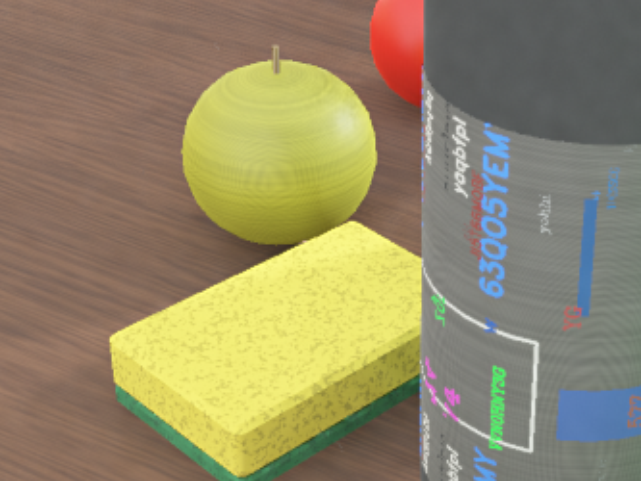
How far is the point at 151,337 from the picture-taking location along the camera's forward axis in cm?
44.8

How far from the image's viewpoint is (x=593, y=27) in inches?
10.62

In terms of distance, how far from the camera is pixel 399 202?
56.0 cm

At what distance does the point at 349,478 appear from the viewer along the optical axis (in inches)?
16.82

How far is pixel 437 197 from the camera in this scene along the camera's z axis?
0.32 m

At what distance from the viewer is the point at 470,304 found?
1.047 ft

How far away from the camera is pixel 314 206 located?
50.6 centimetres
